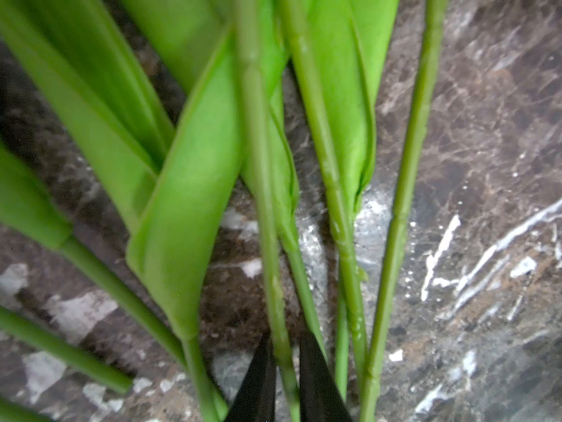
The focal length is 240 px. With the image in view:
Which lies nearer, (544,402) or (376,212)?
(376,212)

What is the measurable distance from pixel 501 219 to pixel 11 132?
171mm

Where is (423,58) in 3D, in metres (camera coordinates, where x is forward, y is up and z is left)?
(0.074, 0.046, -0.046)

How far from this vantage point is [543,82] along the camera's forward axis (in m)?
0.083

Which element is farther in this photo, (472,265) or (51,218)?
(472,265)

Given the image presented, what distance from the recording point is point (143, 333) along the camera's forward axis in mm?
87

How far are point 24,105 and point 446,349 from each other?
183mm

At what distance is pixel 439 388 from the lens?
0.409 ft

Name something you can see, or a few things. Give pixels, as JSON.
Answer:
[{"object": "slim leaf", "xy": [191, 190]}]

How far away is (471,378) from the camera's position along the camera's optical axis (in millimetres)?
127

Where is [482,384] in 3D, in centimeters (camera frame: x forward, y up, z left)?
(13.0, -9.2, -11.4)

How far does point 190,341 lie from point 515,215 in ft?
0.462

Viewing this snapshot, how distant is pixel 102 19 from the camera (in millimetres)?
50

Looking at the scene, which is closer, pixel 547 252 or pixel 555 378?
pixel 547 252

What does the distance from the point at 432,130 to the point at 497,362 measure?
0.132m

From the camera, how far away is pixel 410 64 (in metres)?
0.074

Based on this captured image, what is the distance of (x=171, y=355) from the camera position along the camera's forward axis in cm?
8.9

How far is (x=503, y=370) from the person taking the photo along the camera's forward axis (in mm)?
130
